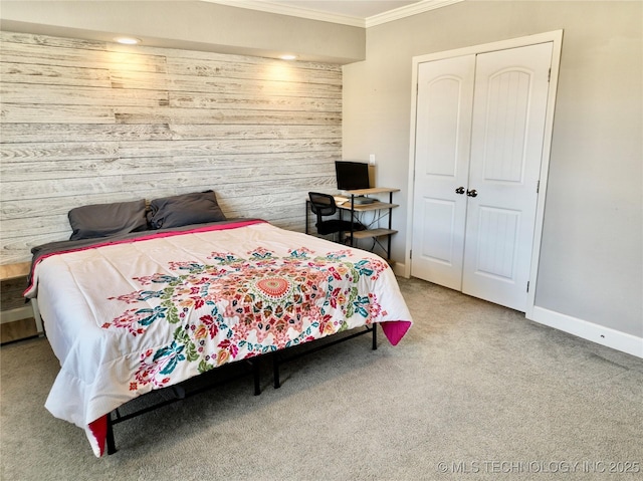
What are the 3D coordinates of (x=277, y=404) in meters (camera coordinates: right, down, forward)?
(-0.24, 0.89, 2.39)

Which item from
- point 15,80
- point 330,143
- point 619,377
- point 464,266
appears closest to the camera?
point 619,377

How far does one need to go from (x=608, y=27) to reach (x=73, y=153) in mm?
3866

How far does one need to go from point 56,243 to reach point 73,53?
1.46 metres

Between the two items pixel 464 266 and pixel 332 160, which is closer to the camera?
pixel 464 266

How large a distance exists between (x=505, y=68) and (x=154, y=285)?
2.94 m

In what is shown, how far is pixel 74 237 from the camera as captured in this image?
11.0 ft

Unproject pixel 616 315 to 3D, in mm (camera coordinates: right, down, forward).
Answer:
(1971, 504, 2936)

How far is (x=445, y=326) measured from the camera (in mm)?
3346

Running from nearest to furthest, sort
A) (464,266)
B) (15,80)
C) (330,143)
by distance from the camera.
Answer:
1. (15,80)
2. (464,266)
3. (330,143)

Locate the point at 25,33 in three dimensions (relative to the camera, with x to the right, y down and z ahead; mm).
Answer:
(-2137, -1495, 3172)

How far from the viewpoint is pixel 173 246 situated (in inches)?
121

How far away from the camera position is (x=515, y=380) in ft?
8.54

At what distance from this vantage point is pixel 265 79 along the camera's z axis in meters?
4.34

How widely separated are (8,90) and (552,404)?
410 cm

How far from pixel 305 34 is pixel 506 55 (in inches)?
70.7

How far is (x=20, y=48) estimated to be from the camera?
317 centimetres

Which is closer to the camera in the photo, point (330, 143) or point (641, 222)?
point (641, 222)

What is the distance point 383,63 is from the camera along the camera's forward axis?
4.33 metres

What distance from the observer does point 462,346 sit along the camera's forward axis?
9.93 feet

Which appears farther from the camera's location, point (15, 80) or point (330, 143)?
point (330, 143)

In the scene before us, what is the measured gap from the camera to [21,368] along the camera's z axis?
2805 millimetres

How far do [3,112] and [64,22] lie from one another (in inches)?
31.6
